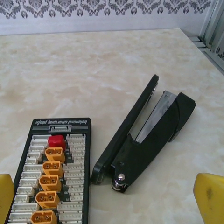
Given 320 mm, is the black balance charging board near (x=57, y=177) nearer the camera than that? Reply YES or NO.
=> YES.
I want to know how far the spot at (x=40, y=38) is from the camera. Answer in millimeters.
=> 397 mm.
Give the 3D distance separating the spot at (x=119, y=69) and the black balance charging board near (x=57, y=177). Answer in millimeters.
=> 218 mm.
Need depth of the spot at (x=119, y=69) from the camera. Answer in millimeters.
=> 318 mm.
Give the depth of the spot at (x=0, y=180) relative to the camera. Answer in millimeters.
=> 80 mm.
